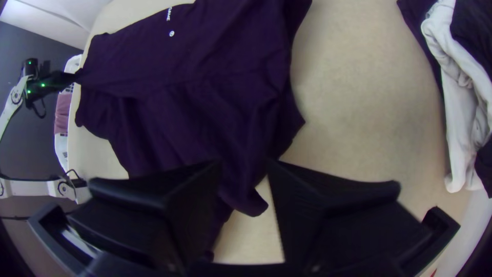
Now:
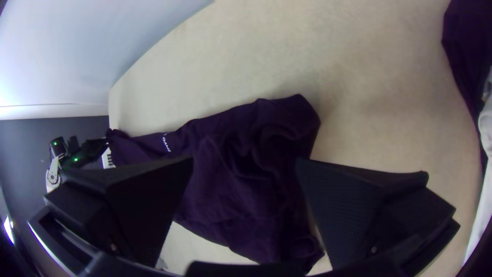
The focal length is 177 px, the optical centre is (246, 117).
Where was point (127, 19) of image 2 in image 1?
out of view
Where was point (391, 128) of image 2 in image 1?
[357, 25]
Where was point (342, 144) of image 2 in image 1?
[322, 24]
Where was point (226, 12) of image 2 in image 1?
out of view
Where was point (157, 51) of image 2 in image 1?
out of view
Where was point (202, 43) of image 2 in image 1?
out of view
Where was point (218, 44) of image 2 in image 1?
out of view
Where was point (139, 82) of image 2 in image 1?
out of view
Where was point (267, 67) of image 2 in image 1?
out of view
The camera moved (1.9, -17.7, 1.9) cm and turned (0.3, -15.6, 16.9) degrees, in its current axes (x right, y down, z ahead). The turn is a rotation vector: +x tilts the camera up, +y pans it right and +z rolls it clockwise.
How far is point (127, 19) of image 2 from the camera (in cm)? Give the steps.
Same point in image 1: out of view, so can't triangulate
Estimated depth: about 25.4 cm
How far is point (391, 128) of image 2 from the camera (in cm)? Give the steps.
Same point in image 1: (357, 25)
Lens distortion: too large to triangulate
Estimated depth: about 11.8 cm
